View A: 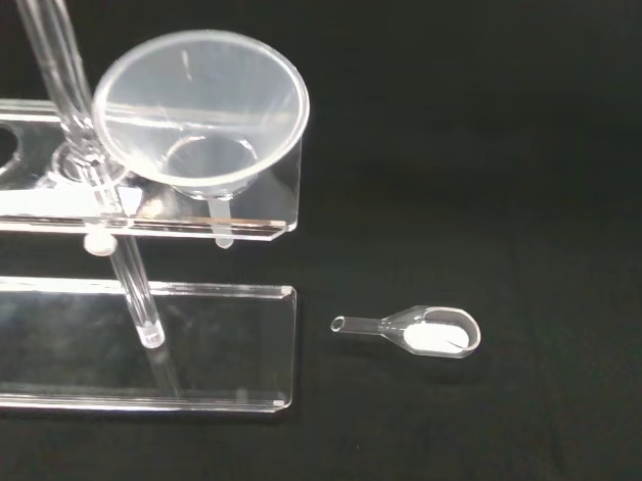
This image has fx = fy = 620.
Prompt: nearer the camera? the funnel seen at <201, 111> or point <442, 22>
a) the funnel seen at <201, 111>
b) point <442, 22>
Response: a

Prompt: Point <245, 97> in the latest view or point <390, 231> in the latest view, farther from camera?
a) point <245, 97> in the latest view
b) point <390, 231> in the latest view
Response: b

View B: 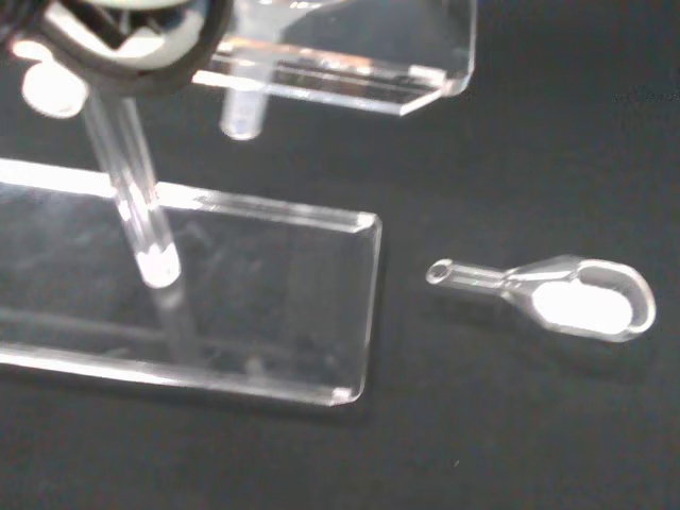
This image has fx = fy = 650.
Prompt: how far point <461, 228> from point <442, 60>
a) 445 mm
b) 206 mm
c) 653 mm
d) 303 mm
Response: b

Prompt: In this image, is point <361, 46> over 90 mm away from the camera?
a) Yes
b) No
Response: a

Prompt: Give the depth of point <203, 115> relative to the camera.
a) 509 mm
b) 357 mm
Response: b

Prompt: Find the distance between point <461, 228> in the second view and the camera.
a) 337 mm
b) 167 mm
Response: a

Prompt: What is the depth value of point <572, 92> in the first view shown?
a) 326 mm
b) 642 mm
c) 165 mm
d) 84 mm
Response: b

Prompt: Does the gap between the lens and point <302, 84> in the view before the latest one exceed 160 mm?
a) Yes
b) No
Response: a

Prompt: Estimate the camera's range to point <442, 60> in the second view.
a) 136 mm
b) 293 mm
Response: a

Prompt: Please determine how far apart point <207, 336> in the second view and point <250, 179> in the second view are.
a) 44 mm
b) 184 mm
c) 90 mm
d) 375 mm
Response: c

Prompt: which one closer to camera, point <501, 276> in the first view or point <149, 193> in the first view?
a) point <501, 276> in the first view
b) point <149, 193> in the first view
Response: b

